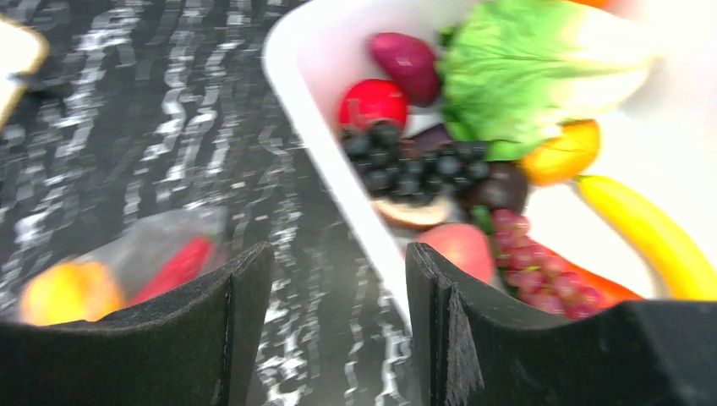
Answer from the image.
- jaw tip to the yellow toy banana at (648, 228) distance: 32cm
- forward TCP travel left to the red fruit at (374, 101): 20cm
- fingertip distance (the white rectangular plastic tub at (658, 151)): 36cm
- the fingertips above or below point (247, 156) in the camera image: Below
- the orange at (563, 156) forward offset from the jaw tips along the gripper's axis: 15cm
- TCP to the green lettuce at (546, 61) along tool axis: 19cm
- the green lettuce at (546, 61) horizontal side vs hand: Right
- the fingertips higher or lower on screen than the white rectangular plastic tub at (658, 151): Lower
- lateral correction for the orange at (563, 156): Right: 19cm
